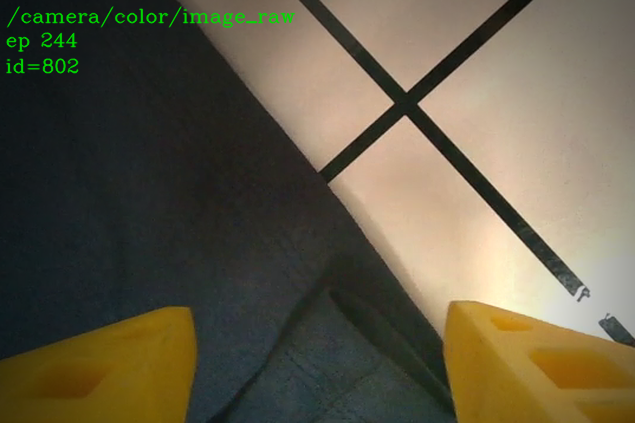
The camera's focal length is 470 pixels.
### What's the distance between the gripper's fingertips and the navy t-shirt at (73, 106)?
roughly 0.097 meters

